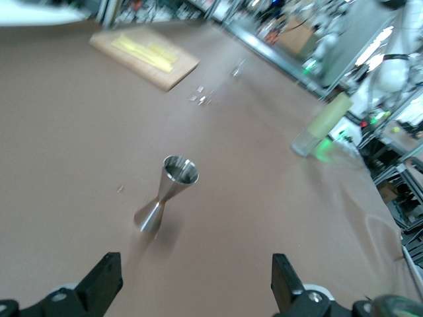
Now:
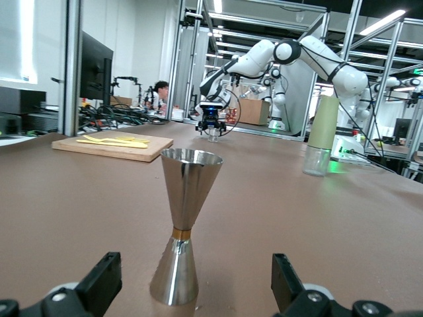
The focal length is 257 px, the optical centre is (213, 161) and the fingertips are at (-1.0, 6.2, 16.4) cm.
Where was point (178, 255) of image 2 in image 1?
[154, 210]
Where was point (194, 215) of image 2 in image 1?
[172, 197]
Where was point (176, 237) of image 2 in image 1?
[157, 200]
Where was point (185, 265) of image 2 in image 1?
[156, 216]
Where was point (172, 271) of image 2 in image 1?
[148, 216]
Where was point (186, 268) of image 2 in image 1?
[156, 218]
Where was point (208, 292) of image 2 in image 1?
[164, 230]
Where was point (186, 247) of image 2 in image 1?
[160, 209]
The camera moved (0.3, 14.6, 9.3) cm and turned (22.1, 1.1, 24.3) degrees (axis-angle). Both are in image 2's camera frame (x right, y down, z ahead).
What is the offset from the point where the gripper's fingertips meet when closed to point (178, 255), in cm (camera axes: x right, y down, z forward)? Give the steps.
Match in image 1: (154, 210)
Lens distortion: small
With the camera's turn undone = (154, 210) rotated by (-22.1, -1.1, -24.3) degrees = (191, 352)
Parallax in y = 352 − 255 = 97 px
Pixels from centre = 352 − 161 = 191 px
Depth = (focal length × move down − pixels from centre × move ahead) ÷ parallax = (257 × 14.6 − 191 × 9.3) ÷ 97 = (3752.2 − 1776.3) ÷ 97 = 1975.9 ÷ 97 = 20.4 cm
Right of the camera = (x − centre x) × depth ÷ focal length = (178 − 213) × 20.4 ÷ 257 = -2.8 cm
Down from the camera = (y − centre y) × depth ÷ focal length = (255 − 161) × 20.4 ÷ 257 = 7.5 cm
Offset = (right, down, depth) − fingertips = (-2.8, 7.5, 20.4) − (-1.0, 6.2, 16.4) = (-1.8, 1.3, 4.0) cm
Is that point where the fingertips would close? no
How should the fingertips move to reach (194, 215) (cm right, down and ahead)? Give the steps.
Match in image 1: (172, 197)
Lens distortion: small
With the camera's turn undone = (172, 197) rotated by (-22.1, -1.1, -24.3) degrees = (205, 325)
Parallax in y = 325 − 215 = 110 px
Pixels from centre = 325 − 161 = 164 px
Depth = (focal length × move down − pixels from centre × move ahead) ÷ parallax = (257 × 14.6 − 164 × 9.3) ÷ 110 = (3752.2 − 1525.2) ÷ 110 = 2227 ÷ 110 = 20.2 cm
Right of the camera = (x − centre x) × depth ÷ focal length = (194 − 213) × 20.2 ÷ 257 = -1.5 cm
Down from the camera = (y − centre y) × depth ÷ focal length = (215 − 161) × 20.2 ÷ 257 = 4.2 cm
Offset = (right, down, depth) − fingertips = (-1.5, 4.2, 20.2) − (-1.0, 6.2, 16.4) = (-0.5, -2.0, 3.8) cm
Is that point where the fingertips would close? no
